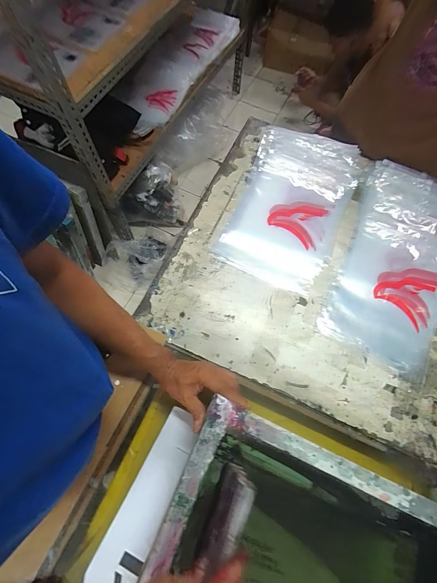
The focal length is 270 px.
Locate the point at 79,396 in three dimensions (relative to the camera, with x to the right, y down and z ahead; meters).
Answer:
(-0.149, 0.112, 0.290)

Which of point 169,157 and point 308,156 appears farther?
point 169,157

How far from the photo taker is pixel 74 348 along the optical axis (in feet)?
0.928

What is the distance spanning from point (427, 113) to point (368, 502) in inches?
28.51

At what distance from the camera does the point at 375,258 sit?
58.9 cm

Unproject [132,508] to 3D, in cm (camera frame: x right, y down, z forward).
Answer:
(-13.5, 34.0, 42.3)

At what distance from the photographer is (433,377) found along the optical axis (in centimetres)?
50.5

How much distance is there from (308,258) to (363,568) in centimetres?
51.1

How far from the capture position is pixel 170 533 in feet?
1.096

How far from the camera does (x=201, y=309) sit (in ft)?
1.792

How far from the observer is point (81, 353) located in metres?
0.296

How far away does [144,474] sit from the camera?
439 mm

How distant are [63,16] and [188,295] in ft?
3.327

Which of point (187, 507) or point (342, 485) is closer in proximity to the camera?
point (187, 507)

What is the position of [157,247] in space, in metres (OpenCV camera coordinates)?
(-0.294, -0.214, 1.319)

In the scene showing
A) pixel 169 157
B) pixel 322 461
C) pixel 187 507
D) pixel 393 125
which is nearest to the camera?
pixel 187 507

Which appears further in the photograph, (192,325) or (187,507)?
(192,325)

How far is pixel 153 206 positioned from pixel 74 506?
1235 millimetres

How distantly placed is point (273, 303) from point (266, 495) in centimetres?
32.2

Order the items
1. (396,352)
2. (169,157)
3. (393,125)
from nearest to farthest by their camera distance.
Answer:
1. (396,352)
2. (393,125)
3. (169,157)

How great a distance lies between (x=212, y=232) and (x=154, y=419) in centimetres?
40.1

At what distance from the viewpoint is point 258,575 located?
362 millimetres

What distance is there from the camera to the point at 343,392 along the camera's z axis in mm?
492
